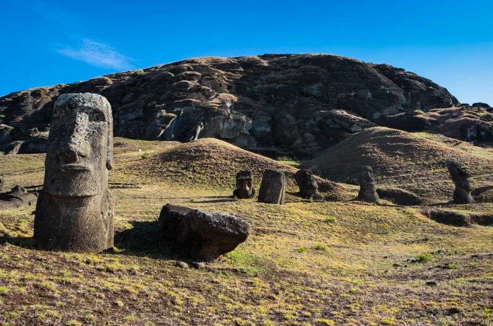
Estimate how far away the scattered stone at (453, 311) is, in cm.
923.4
